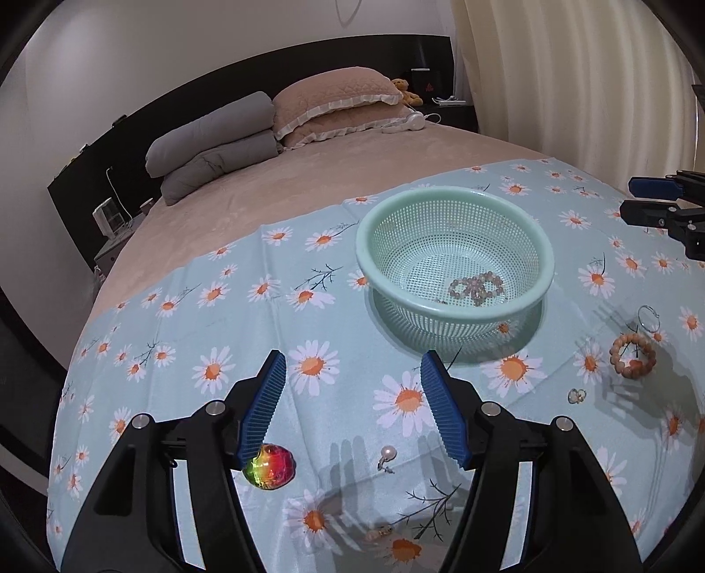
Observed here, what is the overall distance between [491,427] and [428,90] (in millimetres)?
1954

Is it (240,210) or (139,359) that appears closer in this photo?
(139,359)

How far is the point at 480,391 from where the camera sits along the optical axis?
0.682ft

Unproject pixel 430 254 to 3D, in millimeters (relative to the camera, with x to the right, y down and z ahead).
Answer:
(105, -43, 350)

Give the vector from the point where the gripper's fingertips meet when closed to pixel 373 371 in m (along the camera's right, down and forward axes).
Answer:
(0.021, 0.044, 0.114)

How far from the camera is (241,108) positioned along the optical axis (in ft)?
3.098

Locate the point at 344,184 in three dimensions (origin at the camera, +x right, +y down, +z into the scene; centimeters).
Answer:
(-1.7, -24.7, 61.8)

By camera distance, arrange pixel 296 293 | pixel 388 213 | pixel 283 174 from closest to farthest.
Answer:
pixel 388 213, pixel 296 293, pixel 283 174

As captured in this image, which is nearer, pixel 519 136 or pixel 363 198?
pixel 363 198

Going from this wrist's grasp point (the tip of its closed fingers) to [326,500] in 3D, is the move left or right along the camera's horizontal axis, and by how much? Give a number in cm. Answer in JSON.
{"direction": "left", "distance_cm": 2.0}

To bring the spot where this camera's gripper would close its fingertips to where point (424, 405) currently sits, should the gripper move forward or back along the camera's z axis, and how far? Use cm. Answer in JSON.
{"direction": "forward", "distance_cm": 8.1}

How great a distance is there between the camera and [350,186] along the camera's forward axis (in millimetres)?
601

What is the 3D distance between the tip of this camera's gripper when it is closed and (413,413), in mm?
117

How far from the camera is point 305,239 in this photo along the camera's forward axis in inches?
17.47

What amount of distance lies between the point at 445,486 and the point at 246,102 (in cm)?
139.1

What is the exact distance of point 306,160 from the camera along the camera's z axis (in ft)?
2.945

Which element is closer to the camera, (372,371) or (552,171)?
(372,371)

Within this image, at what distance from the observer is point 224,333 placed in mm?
320

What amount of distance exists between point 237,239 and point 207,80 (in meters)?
1.298

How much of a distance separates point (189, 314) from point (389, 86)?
132.7 cm

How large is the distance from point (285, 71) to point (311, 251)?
1.422 metres

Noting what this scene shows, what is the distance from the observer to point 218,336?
12.50 inches

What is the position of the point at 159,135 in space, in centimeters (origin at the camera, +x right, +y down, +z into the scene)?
(-110.7, -87.4, 108.8)

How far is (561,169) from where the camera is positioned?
547 mm

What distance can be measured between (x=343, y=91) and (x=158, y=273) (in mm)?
1105

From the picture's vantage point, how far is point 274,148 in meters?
1.080

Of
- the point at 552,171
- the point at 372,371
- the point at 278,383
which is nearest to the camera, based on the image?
the point at 278,383
